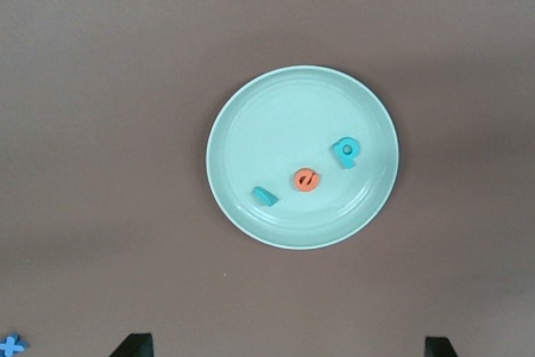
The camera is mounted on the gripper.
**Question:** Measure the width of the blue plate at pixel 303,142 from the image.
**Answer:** Somewhere near 0.198 m.

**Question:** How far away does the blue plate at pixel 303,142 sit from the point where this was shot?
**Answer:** Approximately 0.490 m.

